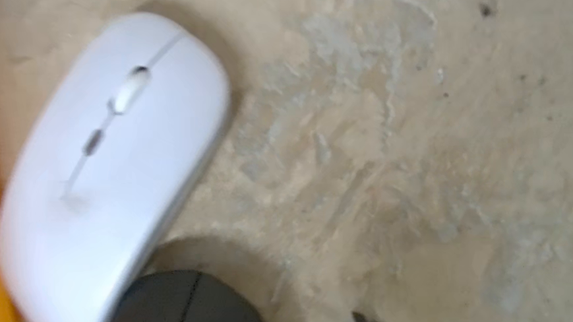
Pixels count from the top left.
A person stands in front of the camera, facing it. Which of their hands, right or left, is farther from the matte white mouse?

Left.

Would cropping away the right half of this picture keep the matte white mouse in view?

Yes.

